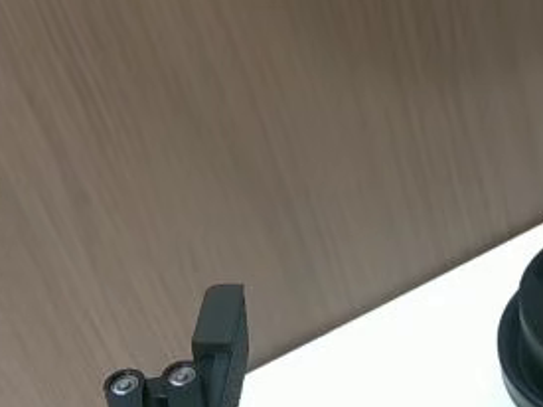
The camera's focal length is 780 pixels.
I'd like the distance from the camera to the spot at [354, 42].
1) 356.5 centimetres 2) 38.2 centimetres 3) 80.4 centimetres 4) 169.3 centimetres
2) 38.2 centimetres
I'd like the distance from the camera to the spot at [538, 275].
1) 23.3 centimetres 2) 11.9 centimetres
1) 23.3 centimetres
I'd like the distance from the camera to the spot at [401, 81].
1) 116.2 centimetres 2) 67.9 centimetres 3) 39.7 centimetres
3) 39.7 centimetres
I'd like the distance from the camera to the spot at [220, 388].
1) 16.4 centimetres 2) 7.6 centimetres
1) 16.4 centimetres
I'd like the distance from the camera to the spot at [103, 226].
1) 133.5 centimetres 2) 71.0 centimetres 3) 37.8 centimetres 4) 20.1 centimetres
3) 37.8 centimetres
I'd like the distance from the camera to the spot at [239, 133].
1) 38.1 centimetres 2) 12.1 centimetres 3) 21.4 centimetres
1) 38.1 centimetres
